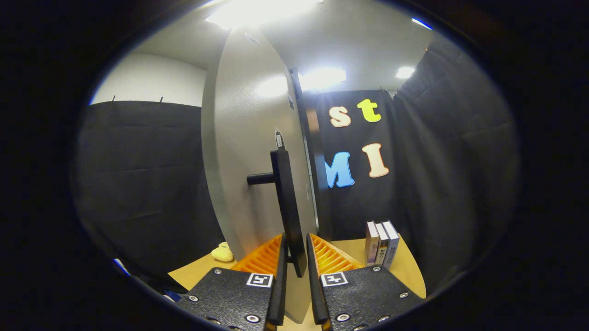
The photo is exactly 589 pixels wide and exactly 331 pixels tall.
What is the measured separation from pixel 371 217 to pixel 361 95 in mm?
1195

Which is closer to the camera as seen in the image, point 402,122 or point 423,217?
point 423,217

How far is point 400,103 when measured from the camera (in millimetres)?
933

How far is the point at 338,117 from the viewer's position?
113.0 centimetres

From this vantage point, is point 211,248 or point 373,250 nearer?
point 373,250

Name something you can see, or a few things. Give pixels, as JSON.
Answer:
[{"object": "cabinet door", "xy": [239, 151]}]

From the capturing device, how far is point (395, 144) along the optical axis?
1028 millimetres

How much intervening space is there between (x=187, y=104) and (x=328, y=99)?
4.626ft

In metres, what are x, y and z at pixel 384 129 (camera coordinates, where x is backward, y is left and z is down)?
(-1.060, -0.703, -0.399)

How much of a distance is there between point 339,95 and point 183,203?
5.331 ft

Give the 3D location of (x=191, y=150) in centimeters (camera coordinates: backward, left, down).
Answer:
(-100.6, 88.3, -19.8)

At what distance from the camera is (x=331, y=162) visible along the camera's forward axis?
1.115 m

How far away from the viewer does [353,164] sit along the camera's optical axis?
1081mm

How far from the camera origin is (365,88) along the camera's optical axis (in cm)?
113.3

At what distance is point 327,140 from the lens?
3.717 feet

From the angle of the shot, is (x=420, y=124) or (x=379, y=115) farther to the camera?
(x=379, y=115)

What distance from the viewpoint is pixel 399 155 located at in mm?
1012

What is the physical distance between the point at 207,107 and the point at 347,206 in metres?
1.117
